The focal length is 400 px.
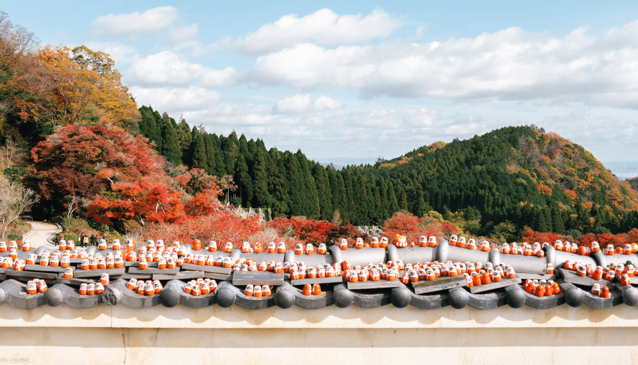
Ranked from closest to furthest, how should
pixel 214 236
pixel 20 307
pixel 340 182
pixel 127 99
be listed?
pixel 20 307, pixel 214 236, pixel 127 99, pixel 340 182

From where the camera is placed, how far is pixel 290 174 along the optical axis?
36.9 m

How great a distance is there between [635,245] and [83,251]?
7.51 metres

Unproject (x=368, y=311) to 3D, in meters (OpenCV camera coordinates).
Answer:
(0.54, 1.41, 4.43)

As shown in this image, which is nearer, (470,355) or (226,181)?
(470,355)

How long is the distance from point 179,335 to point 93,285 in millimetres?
1090

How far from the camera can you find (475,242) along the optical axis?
5633 mm

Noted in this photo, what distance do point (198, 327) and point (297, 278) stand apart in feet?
3.99

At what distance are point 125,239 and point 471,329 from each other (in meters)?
18.7

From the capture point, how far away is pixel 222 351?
4.66 m

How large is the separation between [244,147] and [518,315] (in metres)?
36.0

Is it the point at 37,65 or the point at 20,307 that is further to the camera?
the point at 37,65

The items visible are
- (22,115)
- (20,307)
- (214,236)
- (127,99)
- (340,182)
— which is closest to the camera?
(20,307)

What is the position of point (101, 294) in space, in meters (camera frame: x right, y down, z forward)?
(-2.29, 1.18, 4.23)

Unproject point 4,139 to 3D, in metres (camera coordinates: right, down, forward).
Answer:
(-22.22, -3.07, 28.53)

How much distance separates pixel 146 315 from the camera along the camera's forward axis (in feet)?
14.4

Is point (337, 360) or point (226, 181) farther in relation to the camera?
point (226, 181)

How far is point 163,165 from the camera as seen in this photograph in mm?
30281

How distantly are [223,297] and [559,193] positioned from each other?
68550mm

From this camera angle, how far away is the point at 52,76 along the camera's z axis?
88.6ft

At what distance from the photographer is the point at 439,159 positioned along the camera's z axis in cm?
7188

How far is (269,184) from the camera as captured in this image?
36469 millimetres

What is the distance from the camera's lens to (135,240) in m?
18.0
